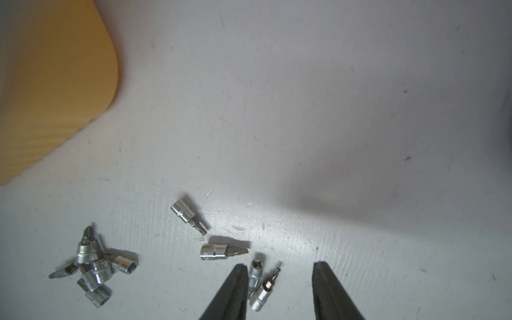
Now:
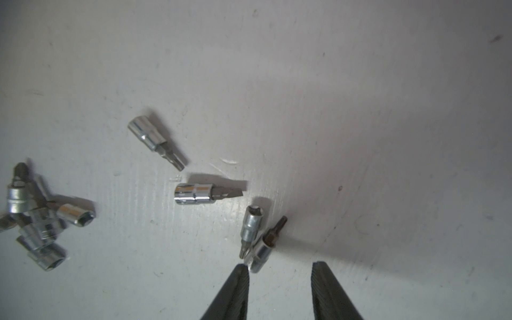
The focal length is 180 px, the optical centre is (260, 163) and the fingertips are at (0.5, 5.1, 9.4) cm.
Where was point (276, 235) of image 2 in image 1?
[272, 282]
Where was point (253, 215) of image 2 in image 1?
[256, 268]
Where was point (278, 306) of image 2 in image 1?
out of view
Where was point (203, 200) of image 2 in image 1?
[220, 257]
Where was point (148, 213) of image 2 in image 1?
[178, 263]
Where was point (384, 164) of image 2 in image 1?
[346, 232]
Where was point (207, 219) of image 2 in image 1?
[222, 268]
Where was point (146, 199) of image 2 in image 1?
[177, 252]
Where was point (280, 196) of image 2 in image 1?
[275, 252]
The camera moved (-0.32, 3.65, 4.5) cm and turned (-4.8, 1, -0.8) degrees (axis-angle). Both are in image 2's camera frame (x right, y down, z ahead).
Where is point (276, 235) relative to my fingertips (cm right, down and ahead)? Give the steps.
Match in image 1: (272, 282)
Lens distortion: small, but non-square pixels can throw off triangulation
Depth by eye ≈ 10.3 cm
Right of the camera ≈ 0.9 cm
Down from the camera ≈ 3.8 cm
From the fingertips = (right, down, depth) − fingertips = (0.9, 3.8, 10.3) − (0.5, 5.1, 9.4) = (0.4, -1.3, 0.9) cm
Between the fingers? maybe
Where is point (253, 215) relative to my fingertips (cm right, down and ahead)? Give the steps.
Match in image 1: (256, 268)
Lens distortion: small, but non-square pixels can throw off triangulation
Depth by eye ≈ 9.8 cm
Right of the camera ≈ -0.4 cm
Down from the camera ≈ 2.6 cm
From the fingertips = (right, down, depth) − fingertips = (-0.4, 2.6, 9.8) − (0.5, 5.1, 9.4) = (-0.9, -2.5, 0.4) cm
Between the fingers? no
